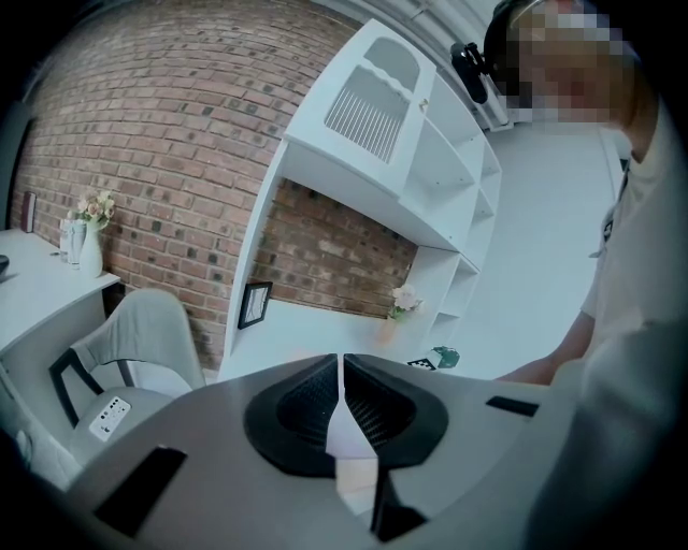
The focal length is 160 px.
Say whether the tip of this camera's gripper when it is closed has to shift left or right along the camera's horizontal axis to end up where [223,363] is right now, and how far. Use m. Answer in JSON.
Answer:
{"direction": "left", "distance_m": 0.286}

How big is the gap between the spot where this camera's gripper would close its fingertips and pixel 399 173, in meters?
0.418

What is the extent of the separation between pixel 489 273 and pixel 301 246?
943 millimetres

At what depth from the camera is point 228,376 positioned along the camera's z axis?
0.936ft

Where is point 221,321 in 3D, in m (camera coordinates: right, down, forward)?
(-0.498, 0.196, 0.585)

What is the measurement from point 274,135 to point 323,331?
0.802m

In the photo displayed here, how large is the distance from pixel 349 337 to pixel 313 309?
203 mm

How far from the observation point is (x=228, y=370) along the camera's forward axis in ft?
0.988

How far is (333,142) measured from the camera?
280 millimetres

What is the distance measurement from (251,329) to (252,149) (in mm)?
642

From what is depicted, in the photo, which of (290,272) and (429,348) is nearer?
(290,272)

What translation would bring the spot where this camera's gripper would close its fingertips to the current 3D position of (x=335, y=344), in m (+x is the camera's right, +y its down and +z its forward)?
(-0.024, 0.212, 0.486)

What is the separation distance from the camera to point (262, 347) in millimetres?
430

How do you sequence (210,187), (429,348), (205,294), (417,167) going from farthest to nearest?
1. (429,348)
2. (417,167)
3. (205,294)
4. (210,187)

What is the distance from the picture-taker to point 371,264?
79.5 centimetres

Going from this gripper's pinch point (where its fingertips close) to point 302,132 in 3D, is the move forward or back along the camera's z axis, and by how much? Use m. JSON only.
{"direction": "forward", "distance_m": 0.144}

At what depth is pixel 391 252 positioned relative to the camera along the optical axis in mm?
826

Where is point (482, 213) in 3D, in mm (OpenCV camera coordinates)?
(794, -349, 704)

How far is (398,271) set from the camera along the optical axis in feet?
2.882

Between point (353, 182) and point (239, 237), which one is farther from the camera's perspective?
point (239, 237)

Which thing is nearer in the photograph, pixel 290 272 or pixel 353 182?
pixel 353 182

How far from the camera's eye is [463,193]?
22.90 inches

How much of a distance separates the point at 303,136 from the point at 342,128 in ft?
0.321

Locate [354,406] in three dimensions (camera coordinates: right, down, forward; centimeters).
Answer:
(0.9, 8.6, 8.9)

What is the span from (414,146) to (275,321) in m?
0.735

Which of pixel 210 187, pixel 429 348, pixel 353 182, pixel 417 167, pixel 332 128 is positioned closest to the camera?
pixel 332 128

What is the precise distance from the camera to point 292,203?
1.912ft
